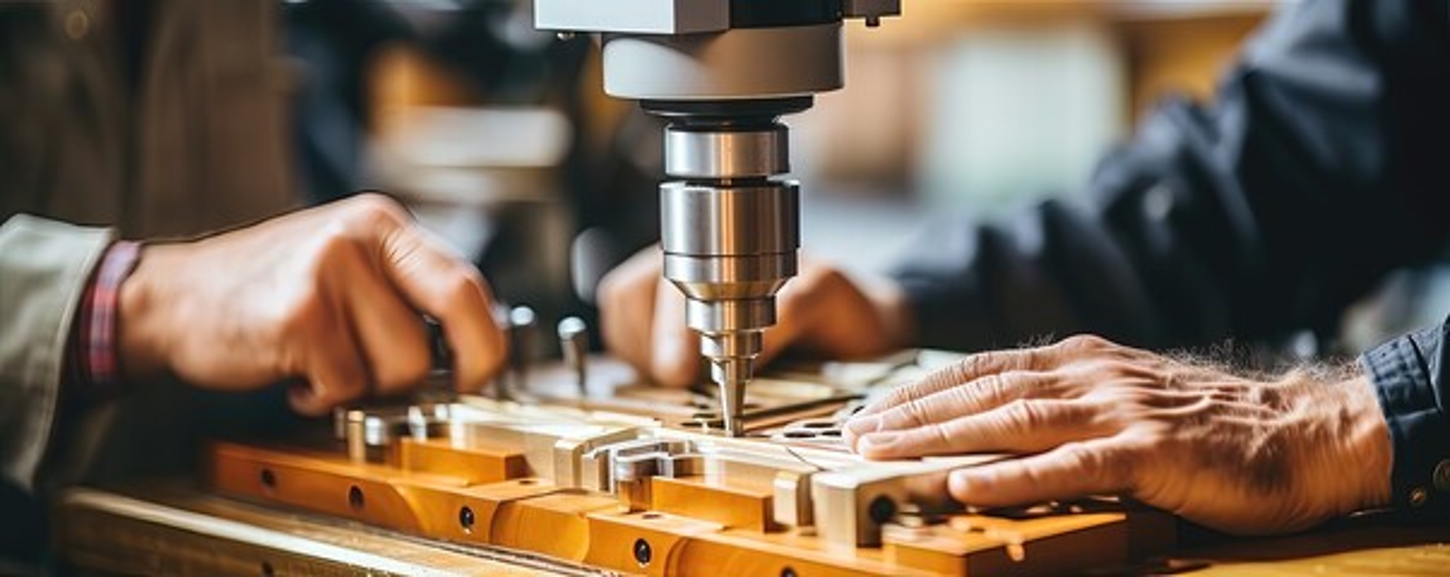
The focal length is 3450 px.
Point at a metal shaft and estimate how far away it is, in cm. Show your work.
Pixel: (729, 234)
Opposite edges: (729, 104), (732, 433)
Size in the image = √((732 - 729)² + (433 - 104)²) = 329 px
Real size ≈ 11.5 cm
Depth = focal length · real size / size in the image = 3450 · 11.5 / 329 = 120.6 cm
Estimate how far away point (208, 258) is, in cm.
141.5
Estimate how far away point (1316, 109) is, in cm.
170.1
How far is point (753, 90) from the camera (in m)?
1.172
